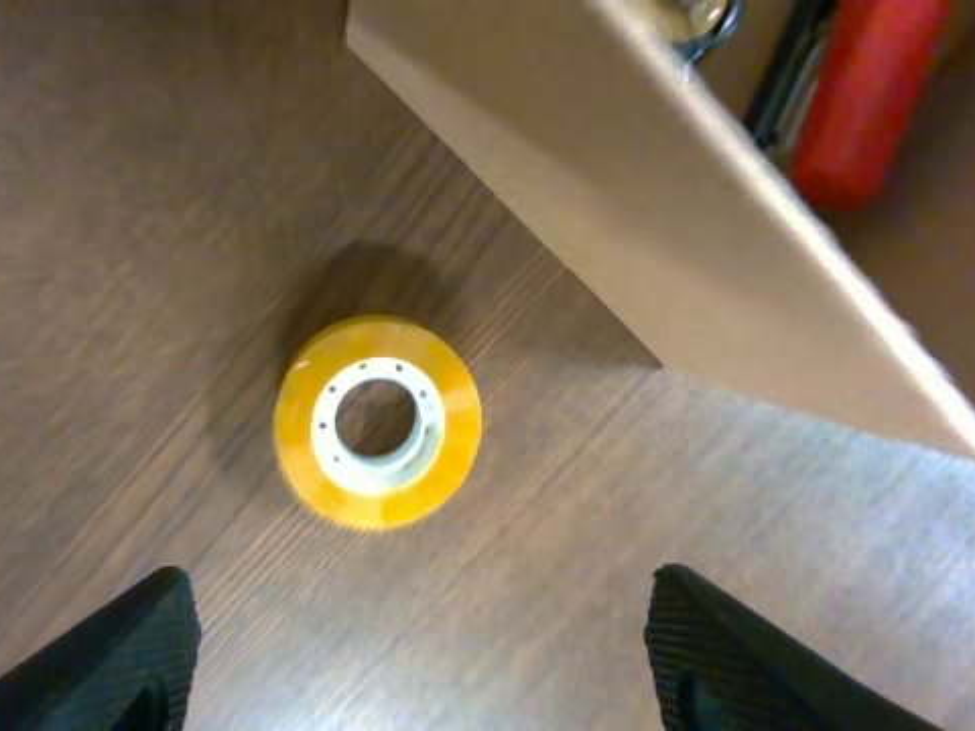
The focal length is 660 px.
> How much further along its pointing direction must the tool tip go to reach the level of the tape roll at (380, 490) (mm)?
roughly 73mm
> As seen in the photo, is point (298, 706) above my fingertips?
no
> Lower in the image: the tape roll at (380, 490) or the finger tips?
the finger tips
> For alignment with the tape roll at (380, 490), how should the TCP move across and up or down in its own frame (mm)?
12mm left, 35mm down
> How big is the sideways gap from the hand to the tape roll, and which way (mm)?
12mm left
